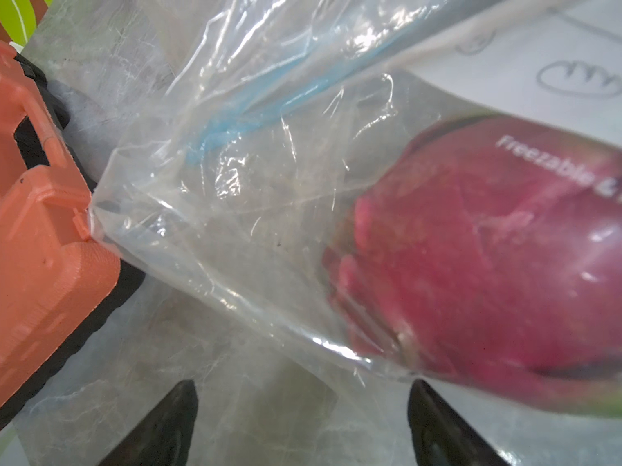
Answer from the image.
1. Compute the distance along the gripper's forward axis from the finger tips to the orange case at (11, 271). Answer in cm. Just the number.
8.3
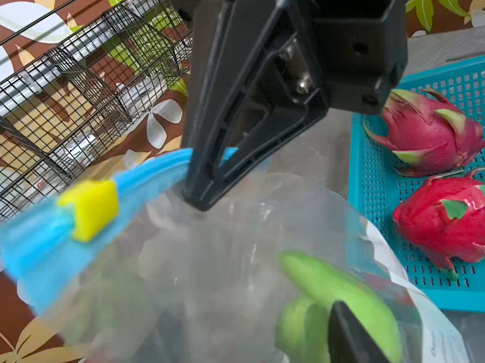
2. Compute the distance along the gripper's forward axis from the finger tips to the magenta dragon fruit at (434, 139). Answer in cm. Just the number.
31.1
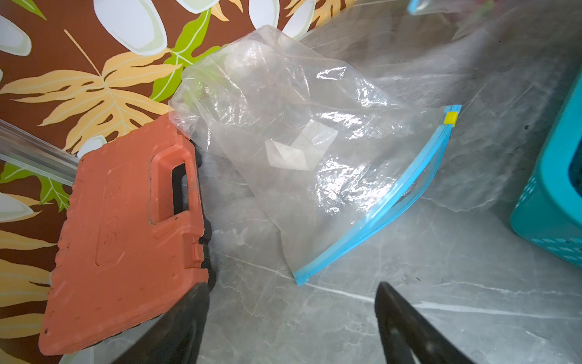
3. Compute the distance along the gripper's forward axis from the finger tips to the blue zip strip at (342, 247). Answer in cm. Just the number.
9.4
